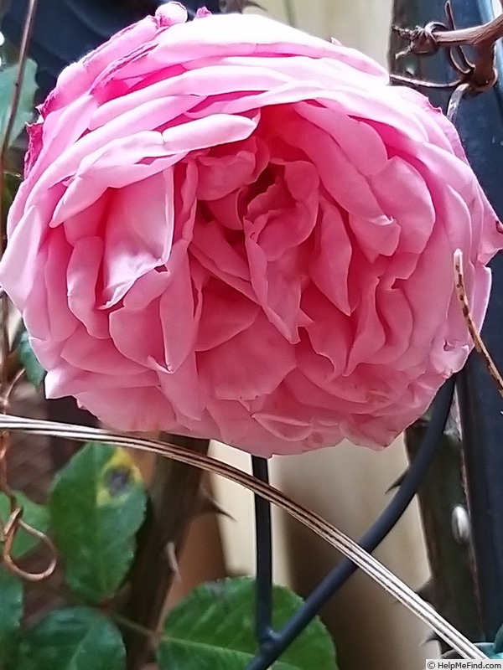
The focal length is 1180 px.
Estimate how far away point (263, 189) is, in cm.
19.6
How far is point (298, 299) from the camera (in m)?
0.192
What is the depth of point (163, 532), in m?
0.287
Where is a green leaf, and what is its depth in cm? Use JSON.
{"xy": [97, 518], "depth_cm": 28.4}
